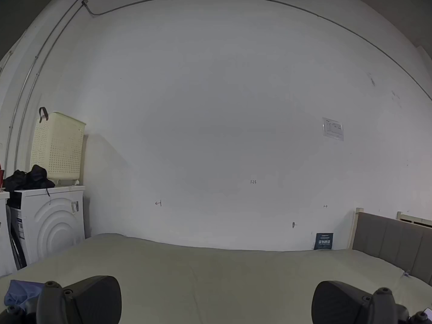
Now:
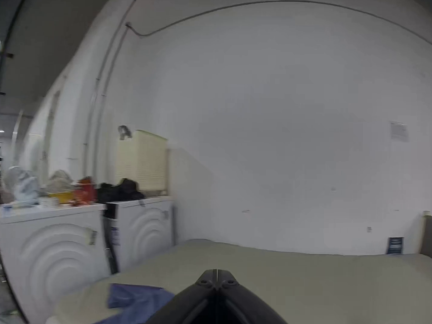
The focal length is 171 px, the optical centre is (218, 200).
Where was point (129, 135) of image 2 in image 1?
[46, 118]
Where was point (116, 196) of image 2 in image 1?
[24, 184]
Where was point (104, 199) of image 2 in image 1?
[11, 187]
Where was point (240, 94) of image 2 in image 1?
[166, 80]
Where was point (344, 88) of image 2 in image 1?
[279, 82]
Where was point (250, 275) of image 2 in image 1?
[152, 274]
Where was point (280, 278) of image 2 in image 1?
[186, 278]
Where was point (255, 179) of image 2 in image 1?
[169, 169]
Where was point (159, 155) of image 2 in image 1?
[74, 141]
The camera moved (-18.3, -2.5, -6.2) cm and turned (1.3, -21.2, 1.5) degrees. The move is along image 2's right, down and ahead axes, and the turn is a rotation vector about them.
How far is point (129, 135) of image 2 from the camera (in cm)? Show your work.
In image 1: (46, 118)
Lens distortion: too large to triangulate
Depth ≈ 108.7 cm
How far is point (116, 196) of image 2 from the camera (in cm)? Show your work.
In image 1: (24, 184)
Lens distortion: too large to triangulate
Depth ≈ 91.9 cm
